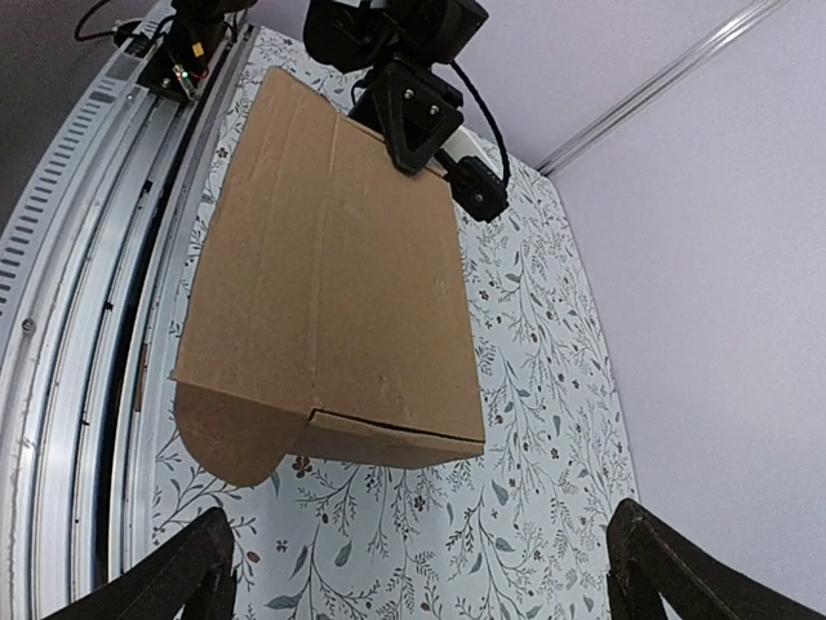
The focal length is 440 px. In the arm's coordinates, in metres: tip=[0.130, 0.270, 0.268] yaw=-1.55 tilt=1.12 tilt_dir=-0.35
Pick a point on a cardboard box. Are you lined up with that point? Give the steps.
Cardboard box: at (328, 341)
Where the gripper would land if it went straight down: (210, 537)
Offset right in the image ≈ -0.005 m (as if seen from straight overhead; perspective puts the point's pixel right of the landing spot)
Offset up in the image ≈ 0.071 m
Image right, in the arm's axes = (cos(yaw), sin(yaw)) = (cos(-1.55), sin(-1.55)) = (0.021, -1.000)
Image up, in the arm's axes = (-sin(yaw), cos(yaw)) = (1.000, 0.021)
Move = offset right × image right + offset up × image up = -0.005 × (0.021, -1.000) + 0.071 × (1.000, 0.021) = (0.071, 0.006) m
New position = tip + move = (0.130, 0.270) + (0.071, 0.006) = (0.201, 0.276) m
Length of the move = √(0.071² + 0.006²) = 0.071 m
Lined up (within 0.02 m)? 0.071 ≥ 0.02, so no
